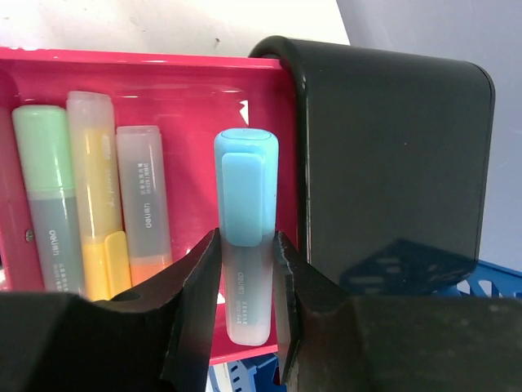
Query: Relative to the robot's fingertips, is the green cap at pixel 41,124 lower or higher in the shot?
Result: The green cap at pixel 41,124 is higher in the shot.
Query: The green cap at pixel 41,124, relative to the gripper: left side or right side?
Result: That's left.
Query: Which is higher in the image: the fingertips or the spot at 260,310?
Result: In the image, the fingertips appear higher than the spot at 260,310.
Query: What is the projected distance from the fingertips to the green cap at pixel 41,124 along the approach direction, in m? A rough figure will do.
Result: That'd be 0.04 m.
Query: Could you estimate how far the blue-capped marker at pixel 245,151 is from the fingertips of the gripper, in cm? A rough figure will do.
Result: It measures 5 cm.
